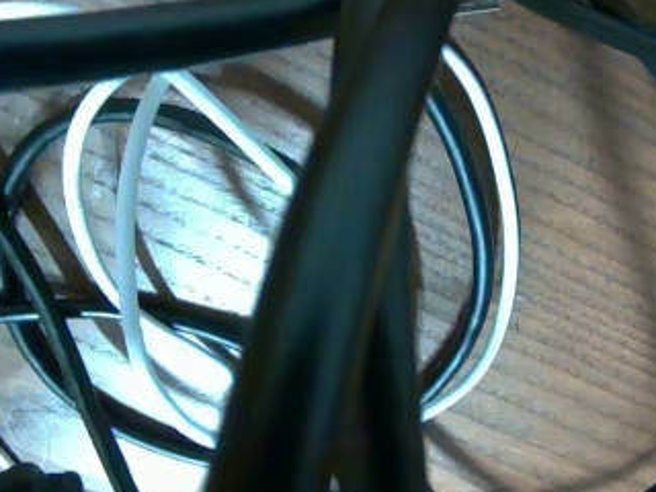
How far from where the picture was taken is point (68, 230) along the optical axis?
0.479ft

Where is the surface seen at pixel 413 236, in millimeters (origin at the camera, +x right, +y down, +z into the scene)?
(18, -2, 142)

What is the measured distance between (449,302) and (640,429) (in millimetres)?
63

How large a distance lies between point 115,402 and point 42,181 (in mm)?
57

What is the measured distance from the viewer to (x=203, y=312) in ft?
0.50

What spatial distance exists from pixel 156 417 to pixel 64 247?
48mm

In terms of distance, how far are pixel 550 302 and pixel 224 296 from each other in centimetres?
7.4

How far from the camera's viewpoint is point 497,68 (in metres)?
0.13

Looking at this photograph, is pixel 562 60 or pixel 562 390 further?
pixel 562 390

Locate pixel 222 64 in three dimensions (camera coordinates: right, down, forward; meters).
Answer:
(-0.020, -0.034, 0.129)

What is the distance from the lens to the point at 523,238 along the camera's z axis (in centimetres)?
14.2

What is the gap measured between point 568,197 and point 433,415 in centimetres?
6.3

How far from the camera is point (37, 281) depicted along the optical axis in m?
0.14

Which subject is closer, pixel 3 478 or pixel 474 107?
pixel 3 478

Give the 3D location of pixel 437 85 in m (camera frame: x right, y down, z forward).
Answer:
(0.021, -0.031, 0.127)

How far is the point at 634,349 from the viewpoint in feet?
0.50

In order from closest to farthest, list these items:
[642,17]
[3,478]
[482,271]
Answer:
1. [3,478]
2. [642,17]
3. [482,271]

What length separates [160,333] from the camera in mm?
155

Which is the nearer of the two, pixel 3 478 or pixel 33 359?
pixel 3 478

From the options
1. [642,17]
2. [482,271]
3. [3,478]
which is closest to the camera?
[3,478]

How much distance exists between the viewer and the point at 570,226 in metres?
0.14

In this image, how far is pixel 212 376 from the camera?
0.16 meters

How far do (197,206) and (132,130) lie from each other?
2.0 centimetres
